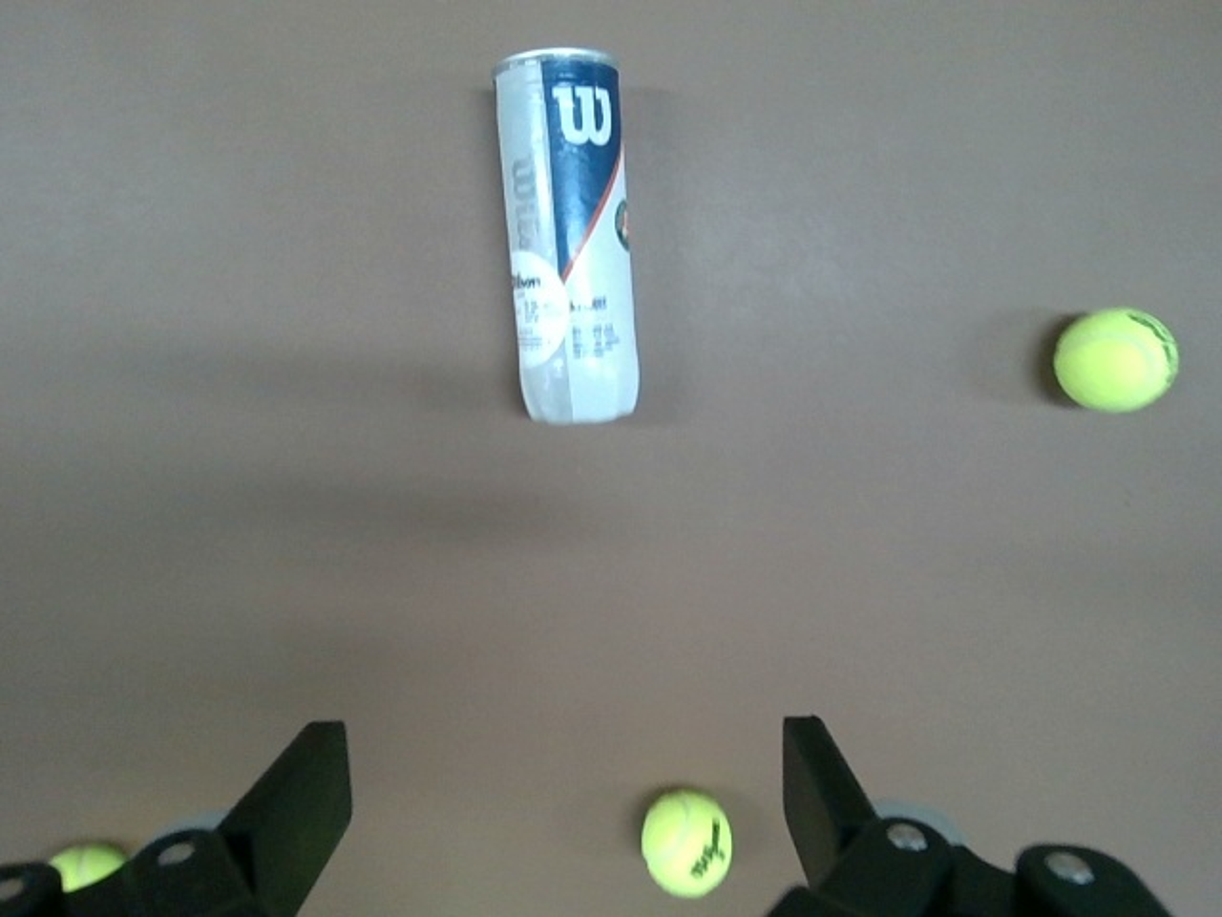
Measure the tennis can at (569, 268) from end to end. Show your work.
Real span ≈ 21.1 cm
Opposite edges: (554, 48), (580, 423)
Apparent span = √((580 − 554)² + (423 − 48)²) = 376 px
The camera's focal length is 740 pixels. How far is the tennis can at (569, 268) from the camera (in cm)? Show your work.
Depth = focal length × real span / apparent span = 740 × 21.1 / 376 = 41.5 cm
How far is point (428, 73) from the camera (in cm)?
46.7
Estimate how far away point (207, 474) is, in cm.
51.9
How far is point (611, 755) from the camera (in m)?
0.576
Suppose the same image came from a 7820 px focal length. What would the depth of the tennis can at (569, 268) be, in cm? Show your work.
Depth = focal length × real span / apparent span = 7820 × 21.1 / 376 = 438.8 cm
